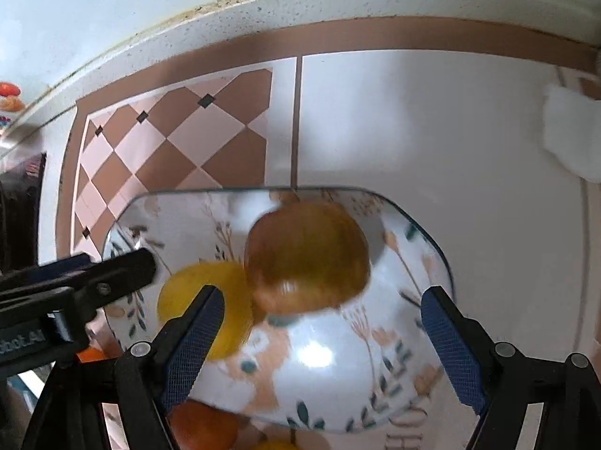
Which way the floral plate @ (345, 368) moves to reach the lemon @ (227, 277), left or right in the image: left.
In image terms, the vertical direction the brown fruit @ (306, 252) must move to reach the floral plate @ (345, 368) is down.
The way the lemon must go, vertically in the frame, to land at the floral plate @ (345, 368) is down.
